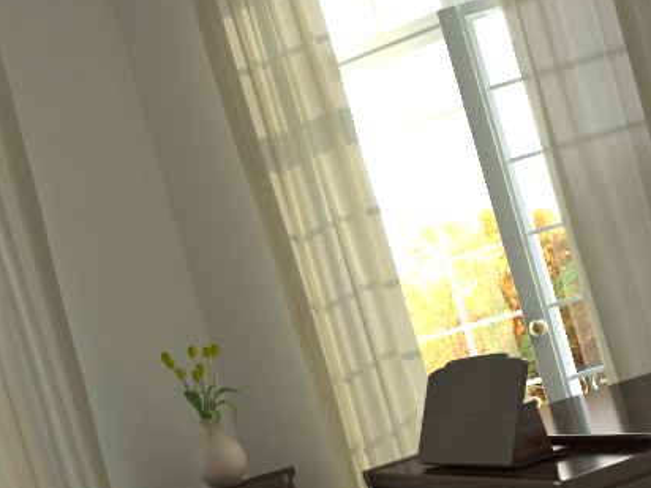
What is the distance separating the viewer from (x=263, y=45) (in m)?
5.64

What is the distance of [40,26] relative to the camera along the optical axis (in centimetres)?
610

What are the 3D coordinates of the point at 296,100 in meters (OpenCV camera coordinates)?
(-0.12, -0.57, 5.62)

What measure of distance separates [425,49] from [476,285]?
3.26 feet

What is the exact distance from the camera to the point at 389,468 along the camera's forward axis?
4.33 m

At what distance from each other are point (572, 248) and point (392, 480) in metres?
1.36

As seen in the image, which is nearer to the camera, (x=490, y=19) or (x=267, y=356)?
(x=490, y=19)

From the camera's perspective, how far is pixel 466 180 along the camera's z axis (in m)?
5.82

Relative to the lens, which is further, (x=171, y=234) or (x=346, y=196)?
(x=171, y=234)

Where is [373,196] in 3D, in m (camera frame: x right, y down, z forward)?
(0.19, -0.18, 5.49)

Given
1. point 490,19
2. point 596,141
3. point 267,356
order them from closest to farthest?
point 596,141, point 490,19, point 267,356

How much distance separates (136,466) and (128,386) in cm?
35

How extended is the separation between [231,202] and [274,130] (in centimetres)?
45

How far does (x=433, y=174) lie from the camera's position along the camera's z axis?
19.3 feet

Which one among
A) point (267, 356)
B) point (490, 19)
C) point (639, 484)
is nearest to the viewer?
point (639, 484)

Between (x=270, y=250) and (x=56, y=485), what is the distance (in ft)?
4.27

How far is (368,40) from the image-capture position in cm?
597

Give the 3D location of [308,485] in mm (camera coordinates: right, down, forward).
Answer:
(-71, 1031, 5918)

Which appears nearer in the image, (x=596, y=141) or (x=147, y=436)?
(x=596, y=141)

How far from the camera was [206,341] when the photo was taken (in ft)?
20.0

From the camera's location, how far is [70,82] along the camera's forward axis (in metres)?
6.10

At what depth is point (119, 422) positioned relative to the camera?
5.95 metres

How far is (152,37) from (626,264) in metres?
2.34
